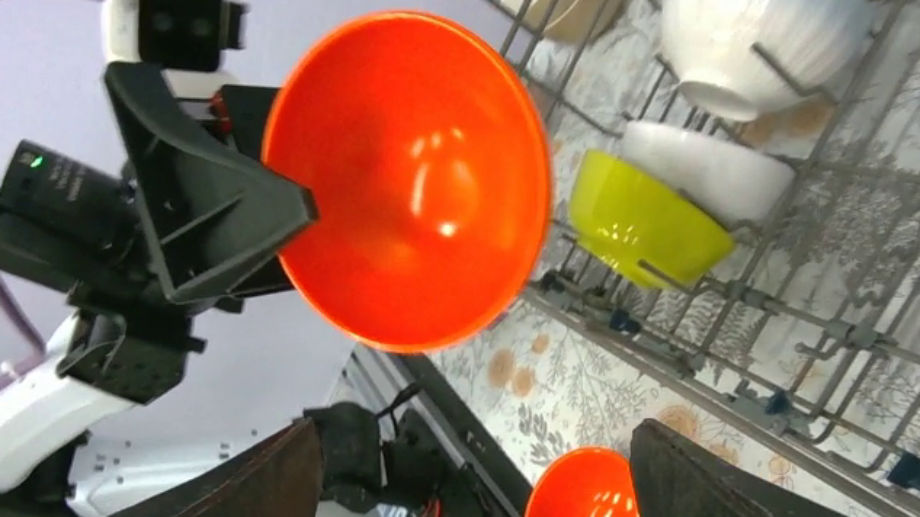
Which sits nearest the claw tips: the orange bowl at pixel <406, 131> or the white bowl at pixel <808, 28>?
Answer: the orange bowl
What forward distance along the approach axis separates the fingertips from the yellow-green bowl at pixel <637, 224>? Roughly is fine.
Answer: 8 inches
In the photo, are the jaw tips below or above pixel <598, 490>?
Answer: above
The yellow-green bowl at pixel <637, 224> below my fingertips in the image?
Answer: no
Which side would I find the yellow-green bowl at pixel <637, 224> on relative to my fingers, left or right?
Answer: right
